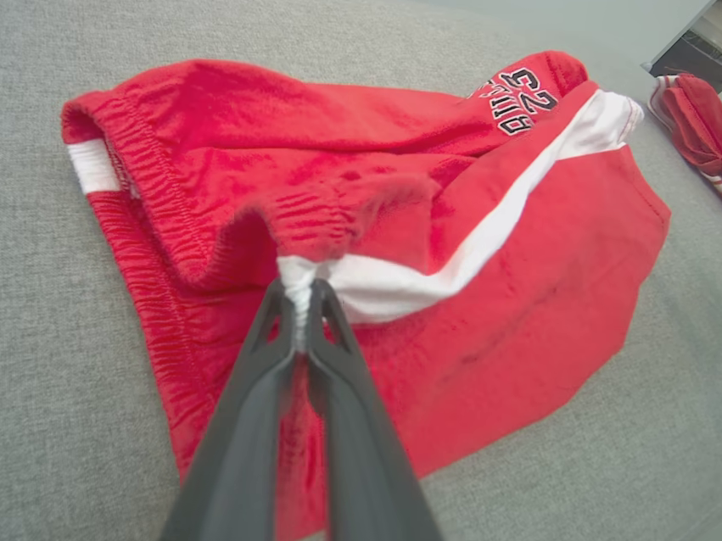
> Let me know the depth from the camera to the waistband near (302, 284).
9.4cm.
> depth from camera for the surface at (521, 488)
18.3cm.
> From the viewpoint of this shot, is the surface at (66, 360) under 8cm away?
No.
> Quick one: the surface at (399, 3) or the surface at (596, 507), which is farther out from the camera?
The surface at (399, 3).
